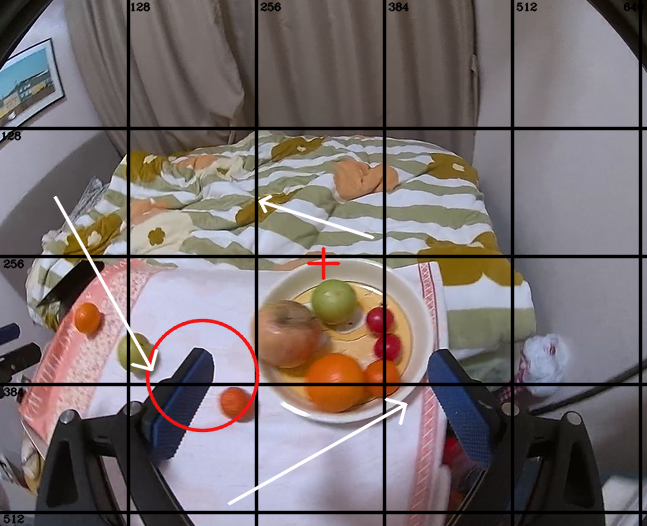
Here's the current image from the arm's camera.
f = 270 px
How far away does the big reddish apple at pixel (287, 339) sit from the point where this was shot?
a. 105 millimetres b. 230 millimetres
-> b
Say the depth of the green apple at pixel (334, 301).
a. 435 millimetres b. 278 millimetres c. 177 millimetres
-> b
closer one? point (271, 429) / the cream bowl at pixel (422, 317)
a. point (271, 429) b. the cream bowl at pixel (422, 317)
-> a
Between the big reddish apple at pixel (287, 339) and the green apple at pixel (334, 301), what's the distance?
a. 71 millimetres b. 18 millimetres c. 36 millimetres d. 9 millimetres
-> a
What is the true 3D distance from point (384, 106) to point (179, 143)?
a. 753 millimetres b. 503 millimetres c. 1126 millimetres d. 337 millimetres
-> c
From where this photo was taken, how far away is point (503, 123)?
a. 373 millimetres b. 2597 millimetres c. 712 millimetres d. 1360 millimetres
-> c
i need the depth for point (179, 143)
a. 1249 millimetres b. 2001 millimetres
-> a
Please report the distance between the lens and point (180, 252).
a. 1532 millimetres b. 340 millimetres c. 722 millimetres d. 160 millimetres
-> c
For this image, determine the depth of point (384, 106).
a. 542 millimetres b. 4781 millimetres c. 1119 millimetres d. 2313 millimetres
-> c
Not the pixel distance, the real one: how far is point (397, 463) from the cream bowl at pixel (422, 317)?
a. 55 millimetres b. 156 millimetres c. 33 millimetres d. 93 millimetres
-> b
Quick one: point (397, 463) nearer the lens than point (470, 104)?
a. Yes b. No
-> a
